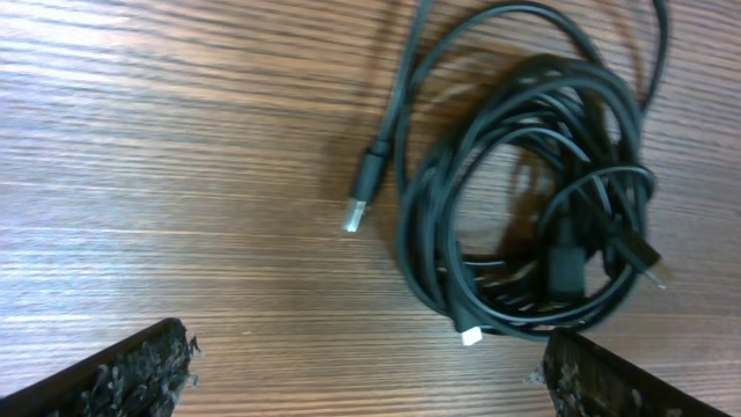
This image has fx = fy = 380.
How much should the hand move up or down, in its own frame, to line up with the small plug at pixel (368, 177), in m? up 0.026
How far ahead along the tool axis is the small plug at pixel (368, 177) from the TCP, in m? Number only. 0.048
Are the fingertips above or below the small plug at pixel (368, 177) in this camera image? Below.
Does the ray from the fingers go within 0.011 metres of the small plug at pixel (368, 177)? No.
